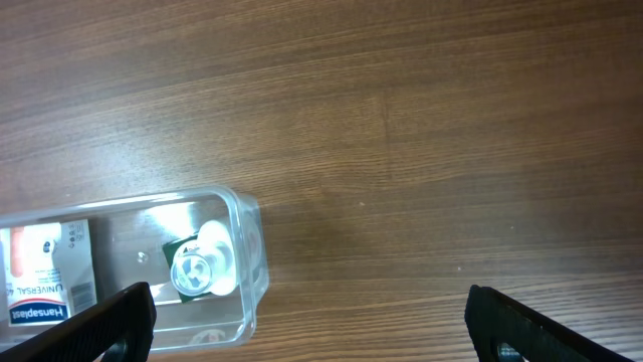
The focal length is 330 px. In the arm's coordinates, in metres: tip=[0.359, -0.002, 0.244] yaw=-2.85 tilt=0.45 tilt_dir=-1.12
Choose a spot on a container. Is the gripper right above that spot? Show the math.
Container: at (139, 222)
Spot straight below the gripper: (338, 216)
Gap right in the picture ~ -0.230 m
Gap up in the picture ~ -0.010 m
Picture right, in the arm's axes = (cos(yaw), sin(yaw)) = (cos(-2.85), sin(-2.85)) = (-0.958, -0.287)
Picture up, in the arm's axes = (-sin(yaw), cos(yaw)) = (0.287, -0.958)
Move = gap right * picture right + gap up * picture up = -0.230 * (-0.958, -0.287) + (-0.010) * (0.287, -0.958) = (0.217, 0.076) m
Target = tip + move = (0.359, -0.002) + (0.217, 0.076) = (0.576, 0.074) m
Distance to move = sqrt(0.217**2 + 0.076**2) = 0.230 m
Lined up (within 0.02 m)? 0.230 >= 0.02, so no
